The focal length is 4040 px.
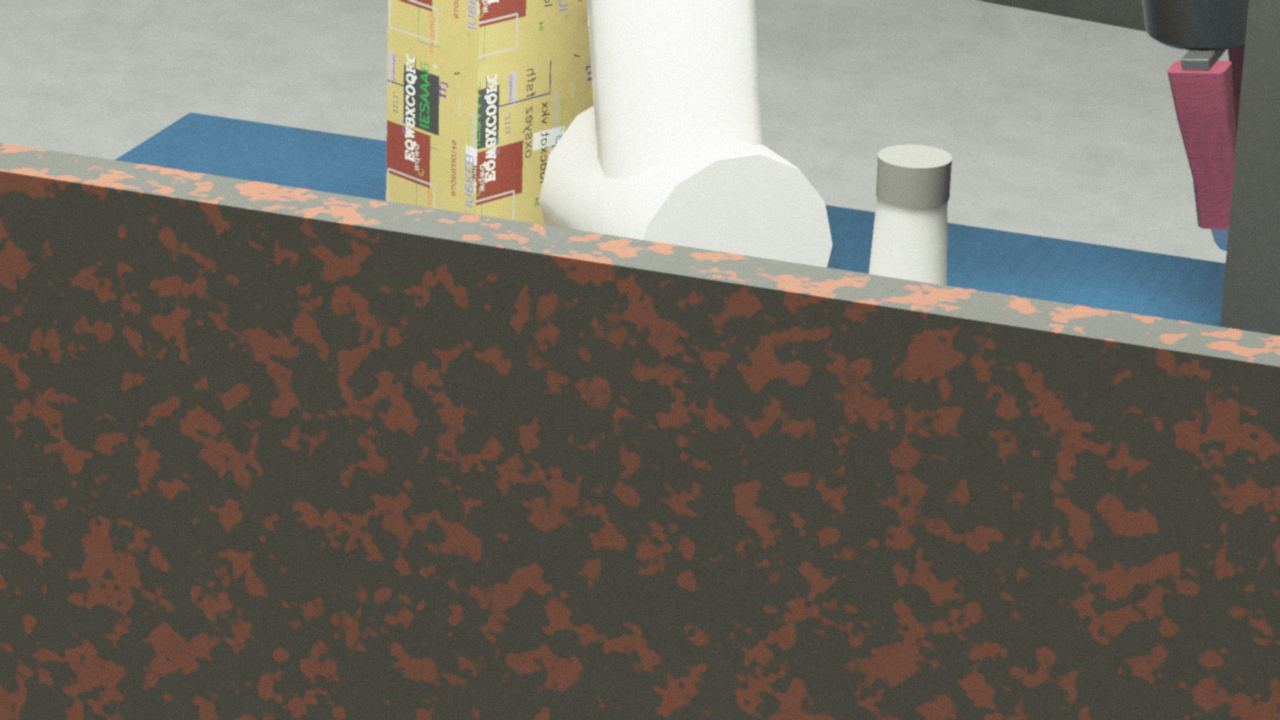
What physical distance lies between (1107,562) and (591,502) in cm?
13.1

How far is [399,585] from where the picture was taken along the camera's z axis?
3.382ft

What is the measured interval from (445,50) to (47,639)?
33.94 inches

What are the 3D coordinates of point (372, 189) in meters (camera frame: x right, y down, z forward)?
(-0.151, -0.096, 2.287)

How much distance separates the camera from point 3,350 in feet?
3.440

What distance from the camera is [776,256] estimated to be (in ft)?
6.069

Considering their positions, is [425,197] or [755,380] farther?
[425,197]

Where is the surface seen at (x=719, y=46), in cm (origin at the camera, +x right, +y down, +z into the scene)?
(3.6, -14.1, 181.8)

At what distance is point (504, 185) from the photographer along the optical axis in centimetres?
192.6

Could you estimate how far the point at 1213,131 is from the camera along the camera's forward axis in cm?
196.0

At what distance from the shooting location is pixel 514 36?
190.2 centimetres

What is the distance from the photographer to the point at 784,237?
184.8 cm

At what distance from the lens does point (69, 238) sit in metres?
1.030

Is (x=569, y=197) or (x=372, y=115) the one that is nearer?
(x=569, y=197)

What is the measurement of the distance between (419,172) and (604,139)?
12.7 centimetres

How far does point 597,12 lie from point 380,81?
2.741 metres

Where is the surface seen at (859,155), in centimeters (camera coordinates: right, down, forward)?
(23.6, -22.0, 435.4)

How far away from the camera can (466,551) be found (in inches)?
40.18

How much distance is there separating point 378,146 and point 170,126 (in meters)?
0.127

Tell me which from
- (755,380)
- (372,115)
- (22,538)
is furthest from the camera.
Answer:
(372,115)

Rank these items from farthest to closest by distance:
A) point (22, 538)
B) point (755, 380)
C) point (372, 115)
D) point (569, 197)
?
1. point (372, 115)
2. point (569, 197)
3. point (22, 538)
4. point (755, 380)
